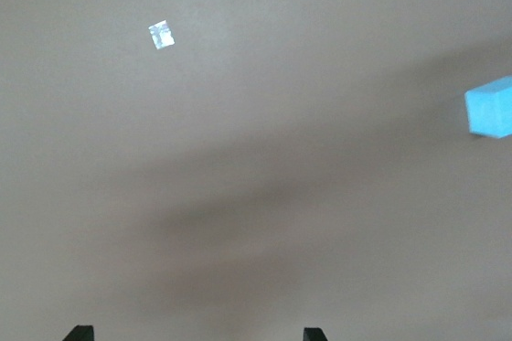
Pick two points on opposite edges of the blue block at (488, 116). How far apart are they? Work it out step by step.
Physical size ≈ 7.5 cm
Opposite edges: (488, 82), (488, 136)
Size in pixels = 136 - 82 = 54 px
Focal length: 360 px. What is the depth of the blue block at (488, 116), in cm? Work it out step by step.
Depth = focal length * physical size / size in pixels = 360 * 7.5 / 54 = 50.0 cm
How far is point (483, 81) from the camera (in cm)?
49.8
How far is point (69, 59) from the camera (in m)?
0.475
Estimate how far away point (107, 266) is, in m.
0.576
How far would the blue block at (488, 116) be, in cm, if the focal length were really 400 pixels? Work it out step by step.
Depth = focal length * physical size / size in pixels = 400 * 7.5 / 54 = 55.6 cm
